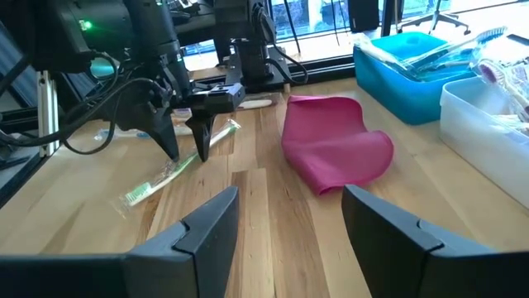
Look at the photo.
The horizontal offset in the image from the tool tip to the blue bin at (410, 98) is 17.0 cm to the right.
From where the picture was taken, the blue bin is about 34.6 cm away.
